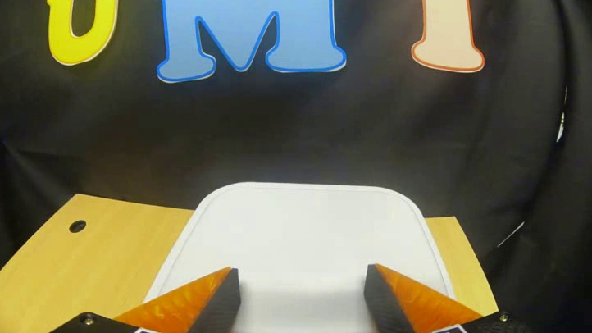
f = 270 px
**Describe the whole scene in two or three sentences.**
A white board or tray with rounded corners lies on a light wooden table that has a small round hole near one corner. Behind it hangs a black cloth decorated with large colourful letter cutouts, cut off by the top of the photo. Two gripper fingers with orange and dark parts reach in from the bottom edge.

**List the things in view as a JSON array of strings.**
["gripper fingers with orange parts", "white rounded tray or board", "wooden tabletop", "black curtain", "yellow letter cutout", "blue letter cutout", "pale orange-edged letter cutout"]

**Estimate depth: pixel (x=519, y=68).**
0.403 m, roughly.

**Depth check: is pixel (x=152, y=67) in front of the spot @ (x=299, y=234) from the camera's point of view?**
No

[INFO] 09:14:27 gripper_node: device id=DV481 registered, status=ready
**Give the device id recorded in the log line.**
DV481

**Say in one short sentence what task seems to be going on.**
The gripper is held open over an empty white surface on a table, so no particular task is clear yet.

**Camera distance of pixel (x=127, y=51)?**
It's 0.393 m away.

